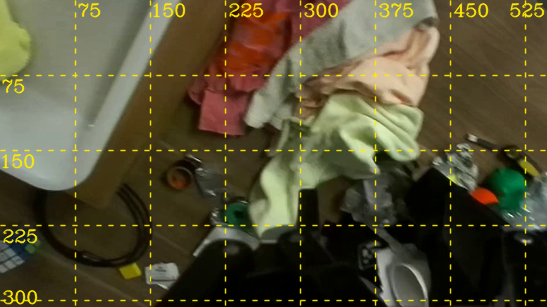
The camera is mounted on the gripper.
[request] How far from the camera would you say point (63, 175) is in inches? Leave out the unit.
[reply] 15.1
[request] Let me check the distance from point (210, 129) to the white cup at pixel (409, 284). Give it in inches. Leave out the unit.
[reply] 16.5
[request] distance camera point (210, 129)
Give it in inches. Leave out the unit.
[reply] 27.7
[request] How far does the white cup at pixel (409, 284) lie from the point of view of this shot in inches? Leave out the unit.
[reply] 27.1
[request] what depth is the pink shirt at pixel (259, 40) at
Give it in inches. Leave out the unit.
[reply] 24.6
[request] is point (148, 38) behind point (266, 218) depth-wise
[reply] no
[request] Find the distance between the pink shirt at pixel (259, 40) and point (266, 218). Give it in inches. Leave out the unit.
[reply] 11.0
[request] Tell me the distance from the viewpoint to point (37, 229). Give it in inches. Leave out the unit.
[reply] 32.1
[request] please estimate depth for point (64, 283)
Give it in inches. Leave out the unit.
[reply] 34.0
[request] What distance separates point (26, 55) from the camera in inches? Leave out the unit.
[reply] 16.7
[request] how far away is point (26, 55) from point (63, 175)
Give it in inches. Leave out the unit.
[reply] 5.2
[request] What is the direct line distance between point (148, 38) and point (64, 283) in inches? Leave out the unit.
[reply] 28.1
